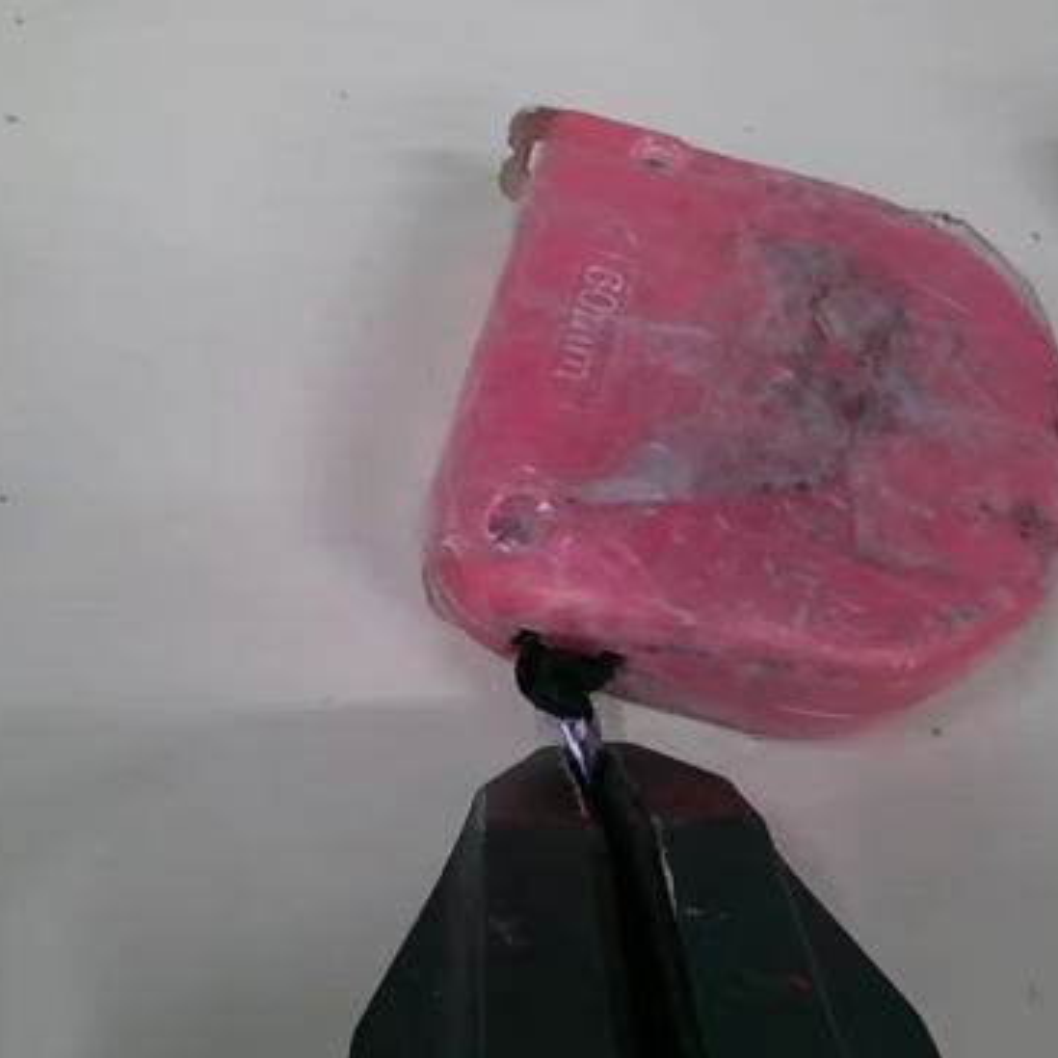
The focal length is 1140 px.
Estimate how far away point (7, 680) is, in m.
0.095
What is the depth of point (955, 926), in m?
0.095
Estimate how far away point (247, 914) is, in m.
0.089
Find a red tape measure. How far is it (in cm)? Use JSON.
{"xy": [767, 530], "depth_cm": 9.2}
